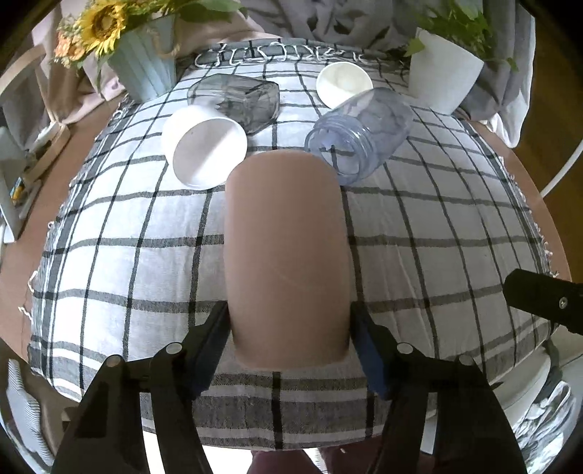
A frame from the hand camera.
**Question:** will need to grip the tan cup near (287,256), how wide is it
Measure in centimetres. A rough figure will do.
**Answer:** 6 cm.

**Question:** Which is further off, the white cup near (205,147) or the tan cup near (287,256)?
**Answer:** The white cup.

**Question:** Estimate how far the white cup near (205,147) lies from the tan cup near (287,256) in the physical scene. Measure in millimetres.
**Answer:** 132 mm.

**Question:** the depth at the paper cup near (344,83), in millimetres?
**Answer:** 220 mm.

